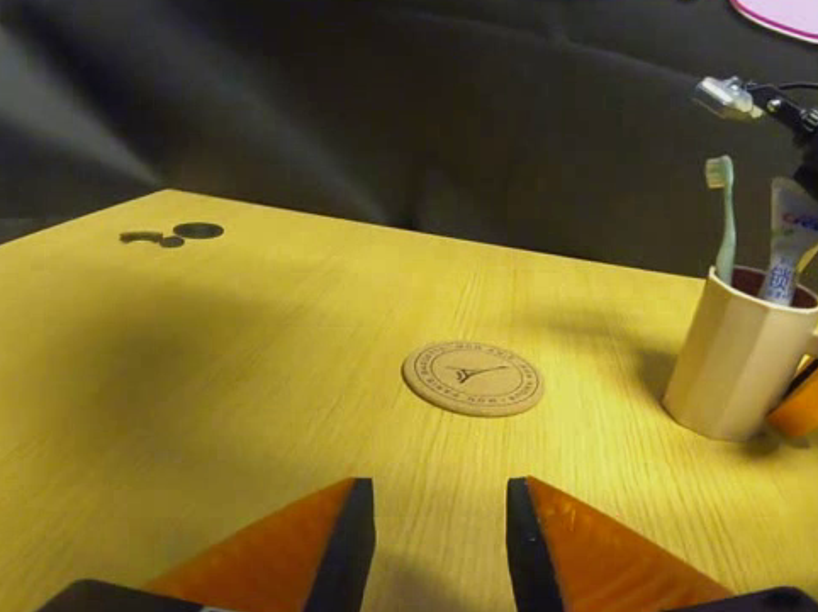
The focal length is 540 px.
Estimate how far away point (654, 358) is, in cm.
39.4
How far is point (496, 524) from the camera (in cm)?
21.0
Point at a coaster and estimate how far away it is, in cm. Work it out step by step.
Position in the image: (470, 380)
Opposite edges: (400, 370), (544, 388)
Span in the image = sqrt((544 - 400)^2 + (388 - 370)^2) = 145 px
Actual span ≈ 9.2 cm
Depth = focal length * actual span / span in the image = 540 * 9.2 / 145 = 34.3 cm
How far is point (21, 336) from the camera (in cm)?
27.2
